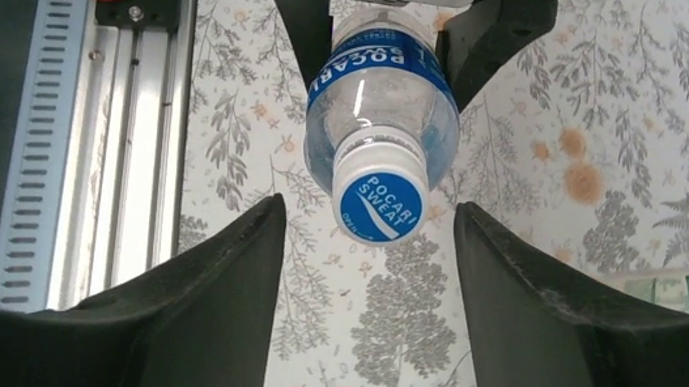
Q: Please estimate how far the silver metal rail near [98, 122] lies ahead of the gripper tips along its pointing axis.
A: Something like 21.4 cm.
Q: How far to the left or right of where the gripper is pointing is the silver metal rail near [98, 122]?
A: It's 23.6 cm left.
